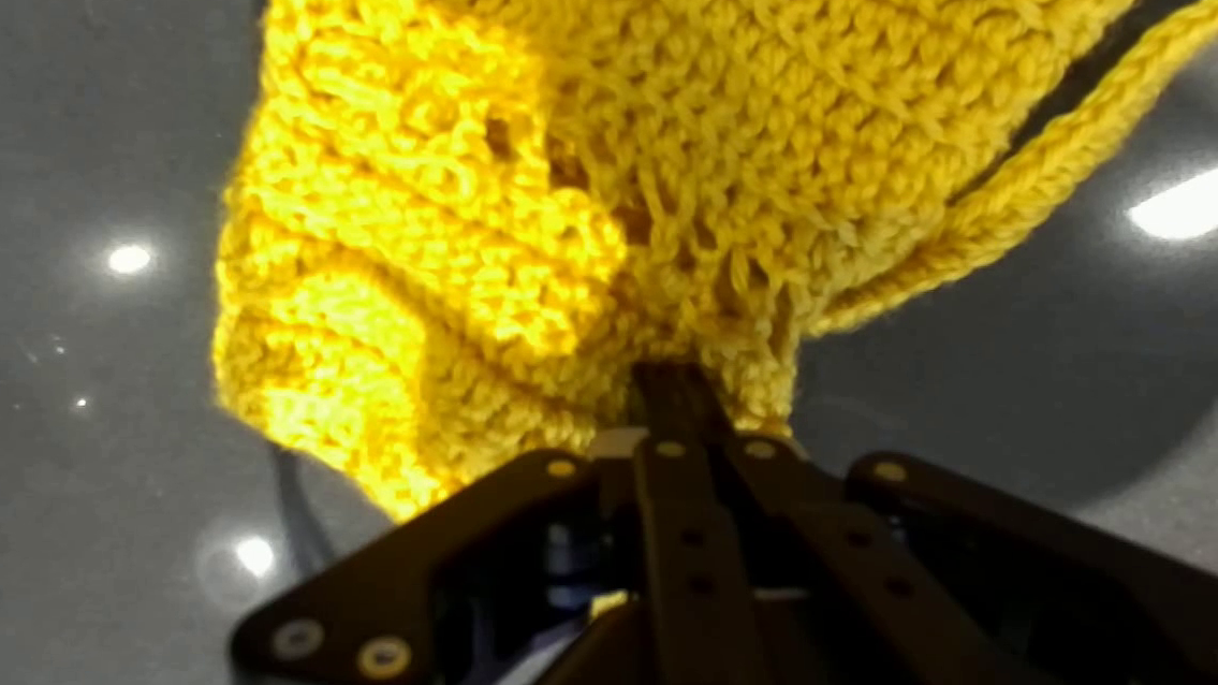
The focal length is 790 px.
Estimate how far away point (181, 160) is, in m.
0.21
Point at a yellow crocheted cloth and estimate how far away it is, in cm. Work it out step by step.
Pixel: (610, 157)
Edges: (223, 234), (1026, 234)
Size in the image = 1026 − 223 = 803 px
True size ≈ 17.0 cm
Distance = focal length × true size / size in the image = 790 × 17.0 / 803 = 16.7 cm
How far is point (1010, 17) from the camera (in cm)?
14.0
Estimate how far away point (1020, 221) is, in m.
0.15
